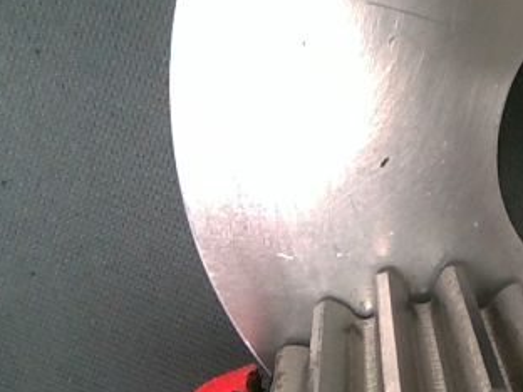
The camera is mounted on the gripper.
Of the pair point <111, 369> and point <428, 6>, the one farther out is point <111, 369>.
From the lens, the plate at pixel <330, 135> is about 8.8 cm away.
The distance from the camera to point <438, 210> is 9.0 cm.
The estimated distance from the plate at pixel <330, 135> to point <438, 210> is 1.9 cm.
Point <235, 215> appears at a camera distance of 9.4 cm.
